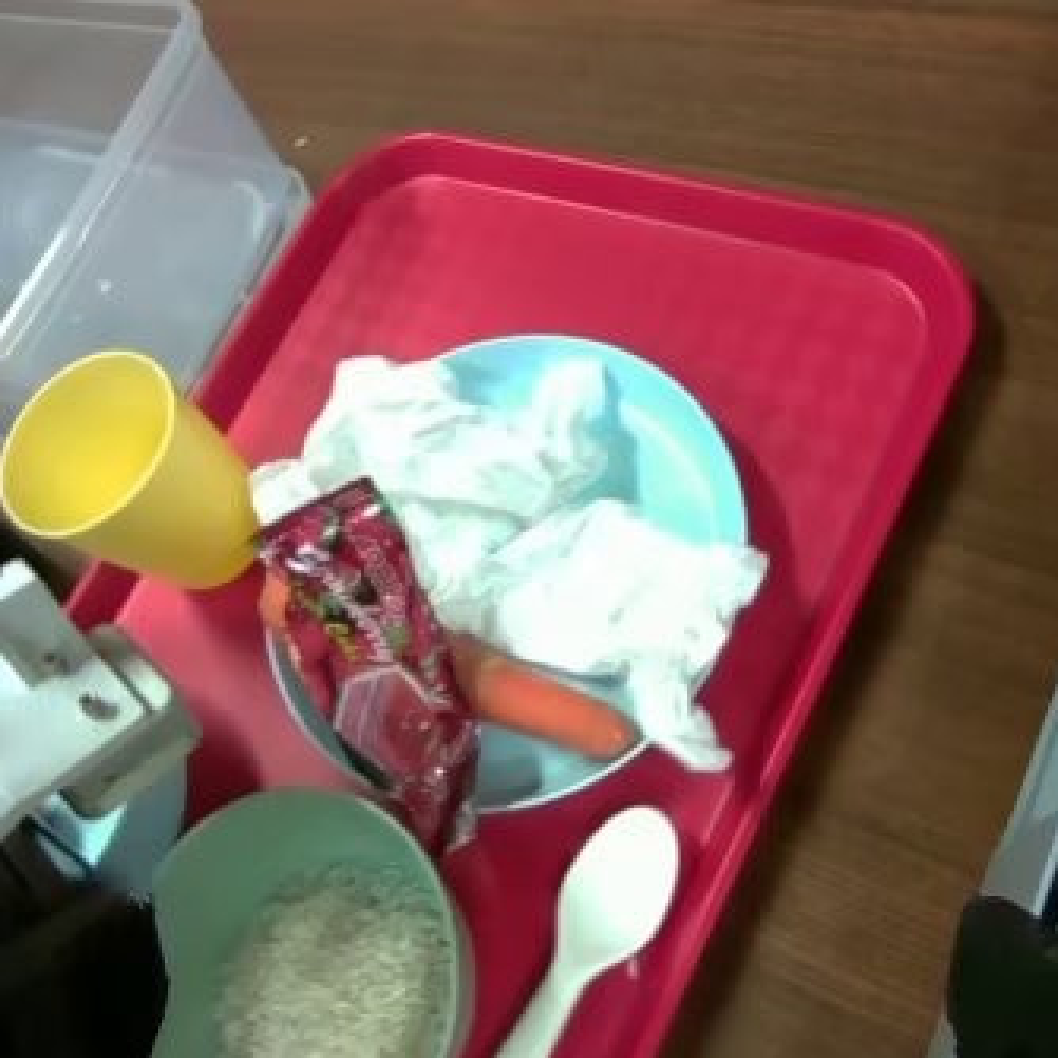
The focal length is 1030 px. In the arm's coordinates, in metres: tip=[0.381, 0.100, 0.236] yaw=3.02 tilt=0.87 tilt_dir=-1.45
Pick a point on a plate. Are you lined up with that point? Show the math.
Plate: pixel (673, 476)
Spot straight below the gripper: (771, 988)
Gap right in the image: about -0.020 m
Gap up in the image: about 0.170 m
Image right, in the arm's axes = (cos(yaw), sin(yaw)) = (cos(3.02), sin(3.02)) = (-0.993, 0.121)
Image up, in the arm's axes = (-sin(yaw), cos(yaw)) = (-0.121, -0.993)
Move = gap right * image right + gap up * image up = -0.020 * (-0.993, 0.121) + 0.170 * (-0.121, -0.993) = (-0.001, -0.171) m
Goal = tip + move = (0.381, 0.100) + (-0.001, -0.171) = (0.380, -0.071) m
Length of the move = sqrt((-0.001)^2 + (-0.171)^2) = 0.171 m
Lined up (within 0.02 m)? 0.171 >= 0.02, so no
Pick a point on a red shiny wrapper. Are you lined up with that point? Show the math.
Red shiny wrapper: pixel (372, 654)
Spot straight below the gripper: (771, 988)
Gap right in the image: about -0.123 m
Gap up in the image: about 0.106 m
Image right, in the arm's axes = (cos(yaw), sin(yaw)) = (cos(3.02), sin(3.02)) = (-0.993, 0.121)
Image up, in the arm's axes = (-sin(yaw), cos(yaw)) = (-0.121, -0.993)
Move = gap right * image right + gap up * image up = -0.123 * (-0.993, 0.121) + 0.106 * (-0.121, -0.993) = (0.109, -0.120) m
Goal = tip + move = (0.381, 0.100) + (0.109, -0.120) = (0.490, -0.020) m
Length of the move = sqrt(0.109^2 + (-0.120)^2) = 0.162 m
Lined up (within 0.02 m)? 0.162 >= 0.02, so no
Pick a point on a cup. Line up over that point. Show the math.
Cup: pixel (96, 416)
Spot straight below the gripper: (771, 988)
Gap right in the image: about -0.239 m
Gap up in the image: about 0.207 m
Image right, in the arm's axes = (cos(yaw), sin(yaw)) = (cos(3.02), sin(3.02)) = (-0.993, 0.121)
Image up, in the arm's axes = (-sin(yaw), cos(yaw)) = (-0.121, -0.993)
Move = gap right * image right + gap up * image up = -0.239 * (-0.993, 0.121) + 0.207 * (-0.121, -0.993) = (0.212, -0.234) m
Goal = tip + move = (0.381, 0.100) + (0.212, -0.234) = (0.593, -0.134) m
Length of the move = sqrt(0.212^2 + (-0.234)^2) = 0.316 m
Lined up before the move (within 0.02 m)? 0.316 >= 0.02, so no
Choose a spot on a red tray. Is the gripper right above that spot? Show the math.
Red tray: pixel (793, 302)
Spot straight below the gripper: (771, 988)
Gap right in the image: about 0.028 m
Gap up in the image: about 0.245 m
Image right, in the arm's axes = (cos(yaw), sin(yaw)) = (cos(3.02), sin(3.02)) = (-0.993, 0.121)
Image up, in the arm's axes = (-sin(yaw), cos(yaw)) = (-0.121, -0.993)
Move = gap right * image right + gap up * image up = 0.028 * (-0.993, 0.121) + 0.245 * (-0.121, -0.993) = (-0.057, -0.240) m
Goal = tip + move = (0.381, 0.100) + (-0.057, -0.240) = (0.324, -0.140) m
Length of the move = sqrt((-0.057)^2 + (-0.240)^2) = 0.247 m
Lined up (within 0.02 m)? 0.247 >= 0.02, so no
